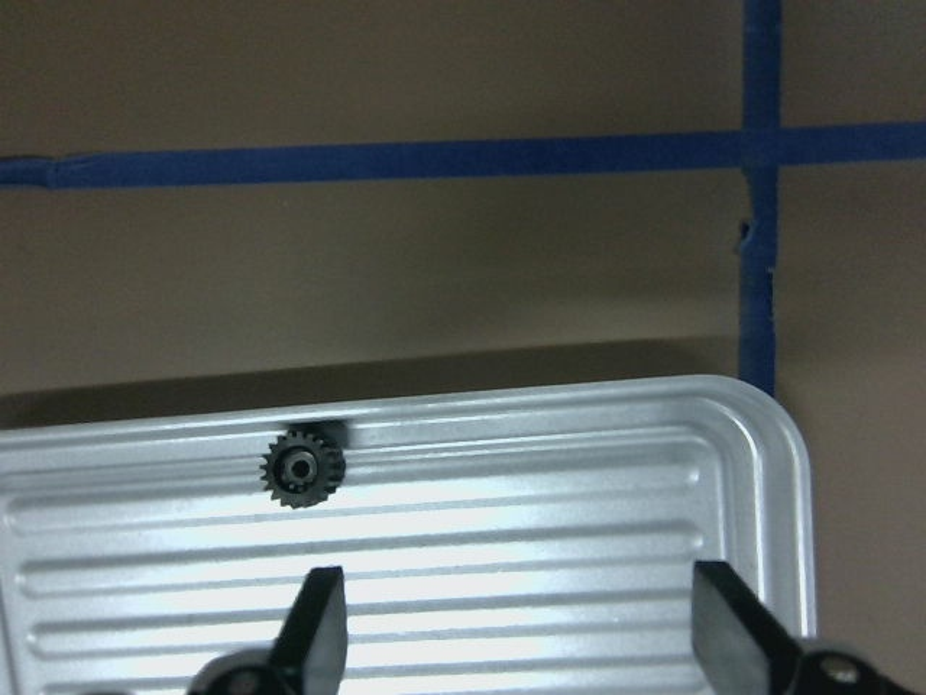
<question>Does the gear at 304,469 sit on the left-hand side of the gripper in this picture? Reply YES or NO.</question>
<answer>YES</answer>
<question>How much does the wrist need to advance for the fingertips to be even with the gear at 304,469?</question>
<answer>3.2 centimeters</answer>
